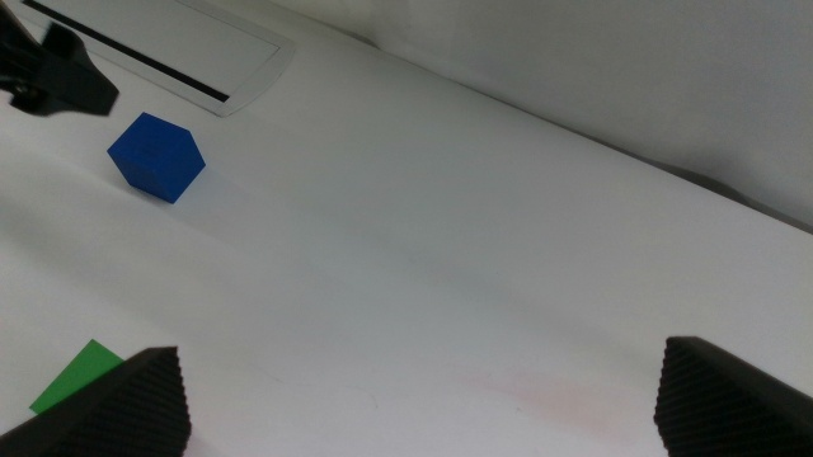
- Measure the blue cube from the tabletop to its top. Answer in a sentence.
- I'd say 5.7cm.
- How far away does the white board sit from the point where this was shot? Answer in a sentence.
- That's 62.1cm.
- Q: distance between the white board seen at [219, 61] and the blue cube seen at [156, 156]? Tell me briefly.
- 17.9cm or so.
